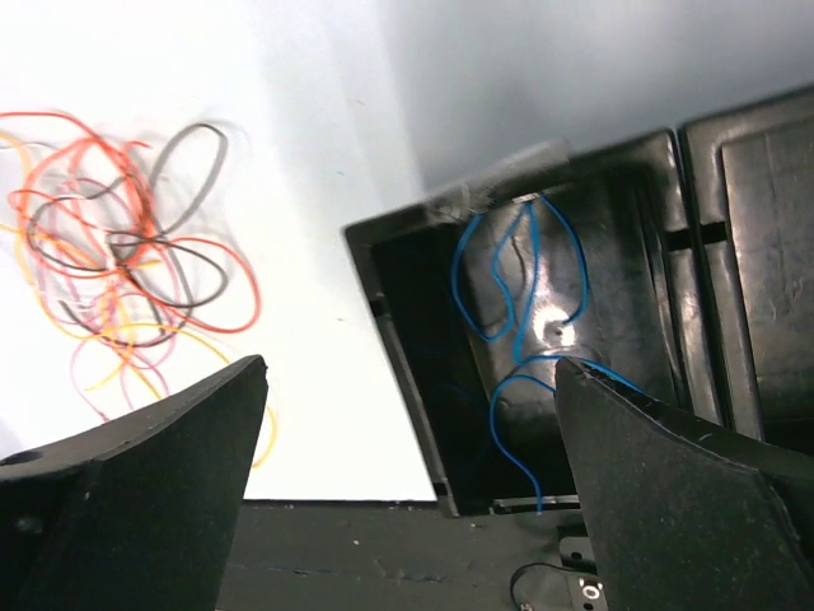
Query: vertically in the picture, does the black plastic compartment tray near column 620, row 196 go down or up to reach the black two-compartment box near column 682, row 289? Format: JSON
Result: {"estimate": "down"}
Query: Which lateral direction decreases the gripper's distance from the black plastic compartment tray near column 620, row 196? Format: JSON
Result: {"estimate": "right"}
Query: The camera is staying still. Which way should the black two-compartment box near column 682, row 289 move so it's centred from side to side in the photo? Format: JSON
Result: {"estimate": "left"}
